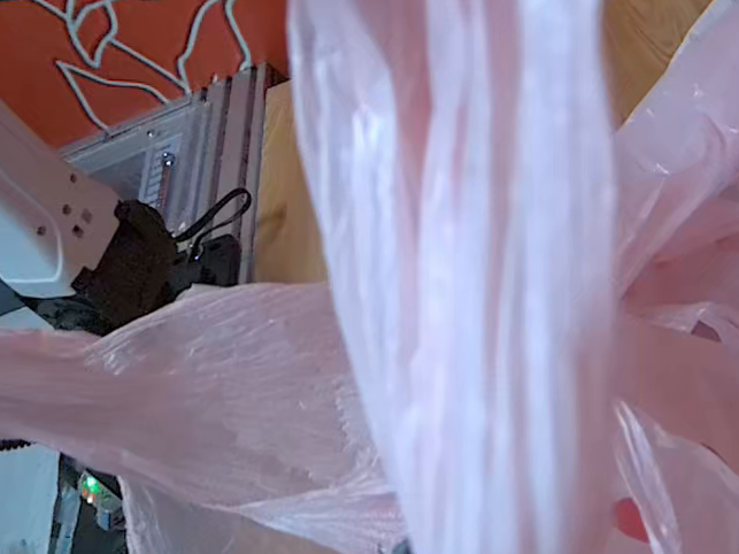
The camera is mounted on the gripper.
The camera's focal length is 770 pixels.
Q: Is the spot at (201, 110) farther from the camera than the spot at (721, 46)? Yes or no?
A: yes
Q: How far apart are the spot at (201, 110) and the spot at (721, 46) in real space, point to point? Reply in plain English.
A: The 3D distance between the spot at (201, 110) and the spot at (721, 46) comes to 0.544 meters.
Q: Order the spot at (81, 115) and the spot at (20, 130) by distance to the camera: which is closest? Reply in plain English.
A: Between the spot at (81, 115) and the spot at (20, 130), the one that comes first in depth is the spot at (20, 130).
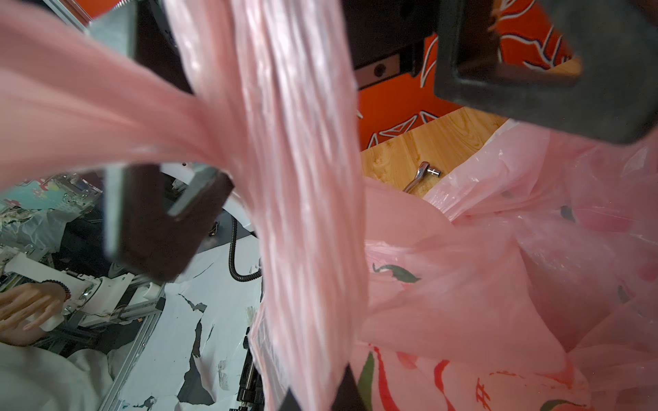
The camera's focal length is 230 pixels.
Q: Is the spot at (576, 52) farther from the camera than the spot at (75, 308)? Yes or no?
A: no
Q: How far apart are the spot at (526, 216) and the spot at (524, 227) in real space, point to point? Reply in plain English.
A: The 3D distance between the spot at (526, 216) and the spot at (524, 227) comes to 0.016 meters.
Q: Order the spot at (204, 362) and the spot at (524, 227) by distance to the camera: which is closest? Reply in plain English.
A: Between the spot at (204, 362) and the spot at (524, 227), the one that comes first in depth is the spot at (524, 227).
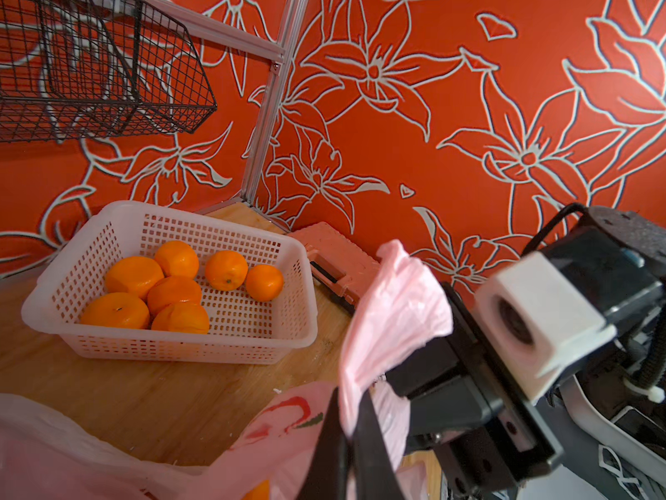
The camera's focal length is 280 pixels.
Q: Is the spot at (493, 87) farther from the camera than the spot at (264, 83)? Yes or no?
A: no
Q: How far apart are the spot at (335, 436) and the spot at (105, 158) in real space, point to point? Reply in plain English.
A: The 3D distance between the spot at (335, 436) and the spot at (105, 158) comes to 0.615 meters.
Q: Order the spot at (335, 436) and the spot at (280, 356) by distance to the camera: which is closest? Reply in plain English.
A: Between the spot at (335, 436) and the spot at (280, 356), the one that comes first in depth is the spot at (335, 436).
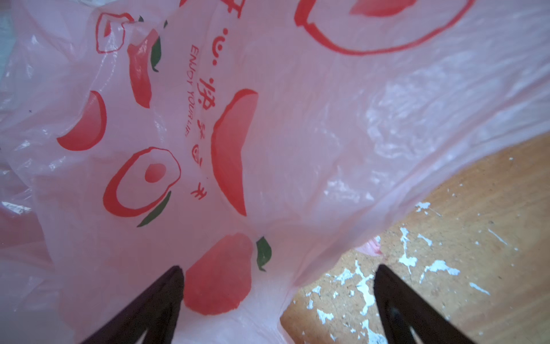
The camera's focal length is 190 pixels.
Q: Is the spot at (294, 297) farther from the camera than the spot at (155, 326)? Yes or no?
A: yes
Q: How far apart are the spot at (294, 297) and the spot at (453, 180) in real space, point to point? Reply in plain English.
A: The 3D distance between the spot at (294, 297) and the spot at (453, 180) comes to 0.201 meters.
Q: Order the spot at (151, 299) and the spot at (408, 219) by distance to the camera: which is closest? Reply in plain English.
A: Between the spot at (151, 299) and the spot at (408, 219), the one that comes first in depth is the spot at (151, 299).
